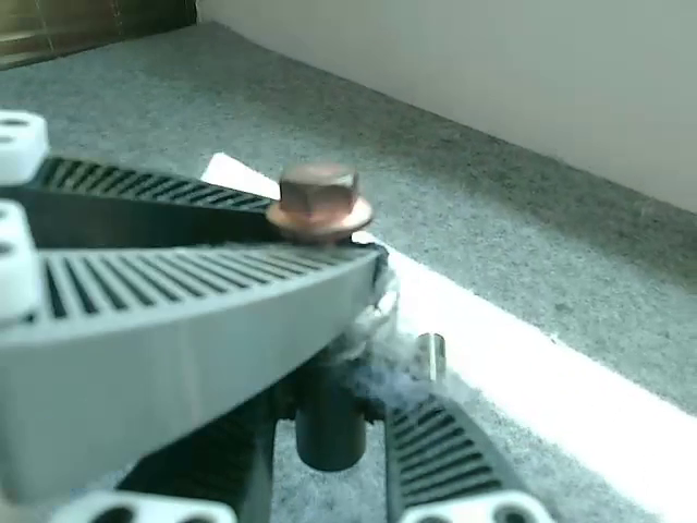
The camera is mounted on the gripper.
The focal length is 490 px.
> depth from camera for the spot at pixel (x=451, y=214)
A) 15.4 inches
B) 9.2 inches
A) 15.4 inches
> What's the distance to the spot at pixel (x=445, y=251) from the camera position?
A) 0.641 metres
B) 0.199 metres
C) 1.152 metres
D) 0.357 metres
D) 0.357 metres
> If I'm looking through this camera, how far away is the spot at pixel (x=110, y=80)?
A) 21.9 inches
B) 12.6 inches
A) 21.9 inches
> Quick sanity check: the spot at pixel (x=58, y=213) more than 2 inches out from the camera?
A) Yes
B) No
A) Yes
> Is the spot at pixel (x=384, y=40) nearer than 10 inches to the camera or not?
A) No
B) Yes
A) No
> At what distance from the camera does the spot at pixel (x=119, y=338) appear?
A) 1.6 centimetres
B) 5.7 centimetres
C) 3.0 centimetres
B) 5.7 centimetres
